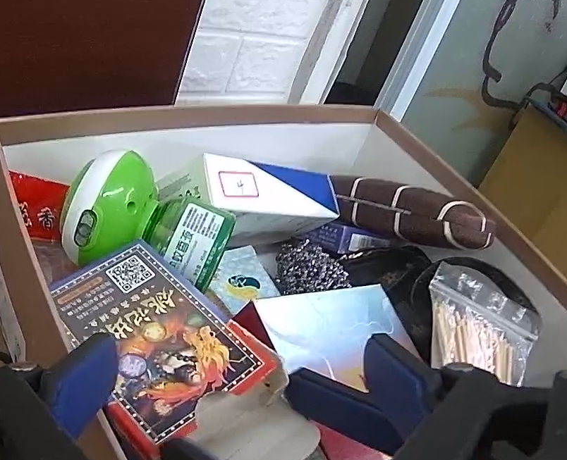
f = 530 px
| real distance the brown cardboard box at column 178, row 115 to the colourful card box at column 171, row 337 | 0.147 m |
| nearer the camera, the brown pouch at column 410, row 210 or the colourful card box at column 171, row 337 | the colourful card box |
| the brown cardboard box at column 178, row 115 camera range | 0.293 m |
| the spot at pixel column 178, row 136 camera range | 0.302 m |
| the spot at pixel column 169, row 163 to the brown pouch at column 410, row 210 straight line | 0.154 m |
